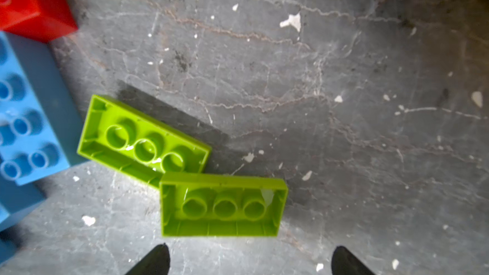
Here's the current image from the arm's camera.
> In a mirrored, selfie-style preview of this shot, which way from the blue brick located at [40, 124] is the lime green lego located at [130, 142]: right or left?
left
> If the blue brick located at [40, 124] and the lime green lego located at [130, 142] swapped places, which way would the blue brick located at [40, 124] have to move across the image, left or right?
right
